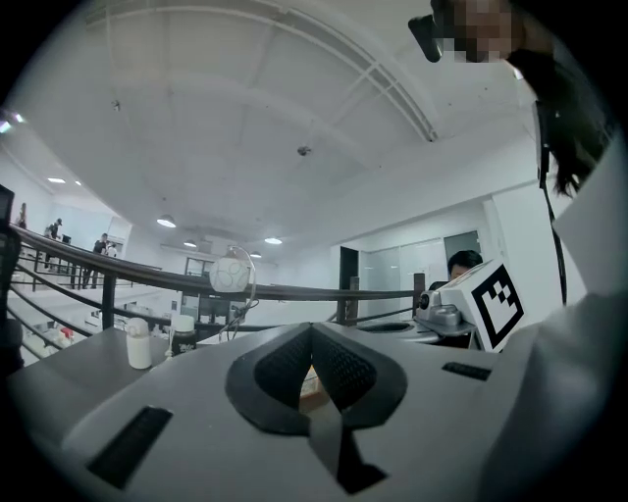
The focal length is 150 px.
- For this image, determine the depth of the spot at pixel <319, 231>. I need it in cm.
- It's roughly 407.6 centimeters from the lens.
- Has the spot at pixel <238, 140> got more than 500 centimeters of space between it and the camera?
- No
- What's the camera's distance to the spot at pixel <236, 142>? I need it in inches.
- About 89.6 inches from the camera.
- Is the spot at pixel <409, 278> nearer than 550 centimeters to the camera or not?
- Yes
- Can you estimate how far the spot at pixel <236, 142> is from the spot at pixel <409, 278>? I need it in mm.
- That's roughly 5224 millimeters.
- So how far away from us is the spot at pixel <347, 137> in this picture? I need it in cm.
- The spot at pixel <347, 137> sits about 227.2 centimeters away.
